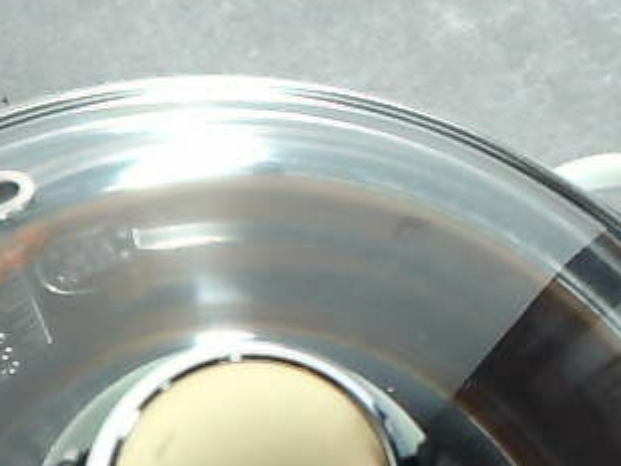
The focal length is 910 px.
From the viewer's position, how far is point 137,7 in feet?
1.429

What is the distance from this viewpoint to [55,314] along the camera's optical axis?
185 mm

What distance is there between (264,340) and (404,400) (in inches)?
1.27

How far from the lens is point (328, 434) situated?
0.392 feet

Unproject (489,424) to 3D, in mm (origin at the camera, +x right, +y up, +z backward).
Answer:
(37, -40, -192)

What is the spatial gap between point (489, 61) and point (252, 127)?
0.830 ft

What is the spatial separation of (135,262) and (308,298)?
0.122 ft

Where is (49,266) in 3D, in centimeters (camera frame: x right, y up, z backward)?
(-5.4, -0.7, -18.5)

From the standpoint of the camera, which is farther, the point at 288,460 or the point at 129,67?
the point at 129,67

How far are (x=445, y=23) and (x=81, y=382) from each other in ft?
1.012

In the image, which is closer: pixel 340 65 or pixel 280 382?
pixel 280 382

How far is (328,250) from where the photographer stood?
0.193 metres

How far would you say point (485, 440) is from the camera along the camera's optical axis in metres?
0.191

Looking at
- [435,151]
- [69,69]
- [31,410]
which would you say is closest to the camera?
[31,410]

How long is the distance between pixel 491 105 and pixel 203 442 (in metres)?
0.324

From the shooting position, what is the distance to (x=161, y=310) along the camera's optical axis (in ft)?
0.623

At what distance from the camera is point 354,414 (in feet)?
0.399

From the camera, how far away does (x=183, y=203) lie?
19.2 cm

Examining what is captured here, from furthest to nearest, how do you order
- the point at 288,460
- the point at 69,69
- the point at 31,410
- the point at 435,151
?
the point at 69,69 > the point at 435,151 > the point at 31,410 > the point at 288,460

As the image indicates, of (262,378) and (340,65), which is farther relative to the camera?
(340,65)

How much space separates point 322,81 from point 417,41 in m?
0.051

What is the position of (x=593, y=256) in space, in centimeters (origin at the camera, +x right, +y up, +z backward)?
(5.8, -0.5, -19.2)

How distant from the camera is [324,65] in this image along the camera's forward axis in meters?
0.423
